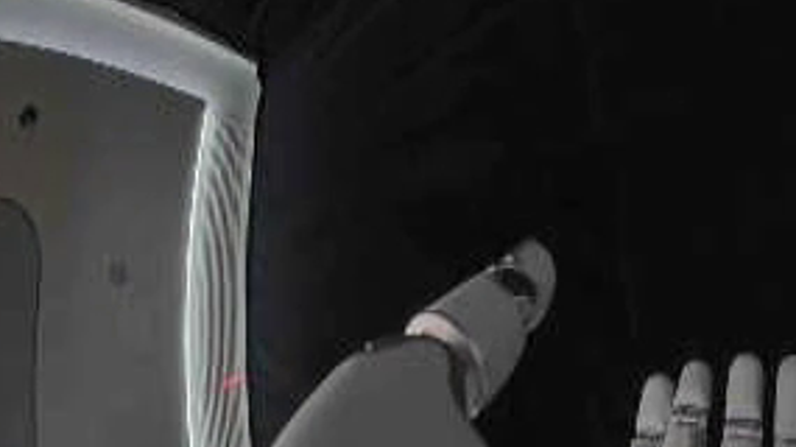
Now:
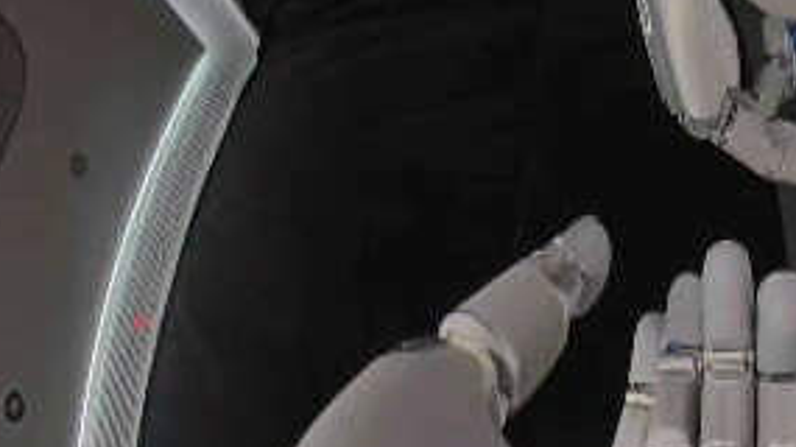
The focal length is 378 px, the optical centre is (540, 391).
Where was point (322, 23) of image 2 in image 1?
[311, 17]
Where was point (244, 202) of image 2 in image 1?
[290, 221]
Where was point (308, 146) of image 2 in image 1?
[336, 137]
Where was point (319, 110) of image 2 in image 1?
[336, 97]
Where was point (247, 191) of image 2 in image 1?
[289, 209]
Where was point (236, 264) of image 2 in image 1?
[298, 282]
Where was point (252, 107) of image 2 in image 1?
[270, 129]
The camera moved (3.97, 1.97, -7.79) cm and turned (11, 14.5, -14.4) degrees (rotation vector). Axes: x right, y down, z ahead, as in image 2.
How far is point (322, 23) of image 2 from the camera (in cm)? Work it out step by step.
Match in image 1: (311, 17)
Lens distortion: too large to triangulate
Depth by eye: about 111.5 cm
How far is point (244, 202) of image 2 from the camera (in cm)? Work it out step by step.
Match in image 1: (290, 221)
Lens distortion: too large to triangulate
Depth by eye: about 98.7 cm
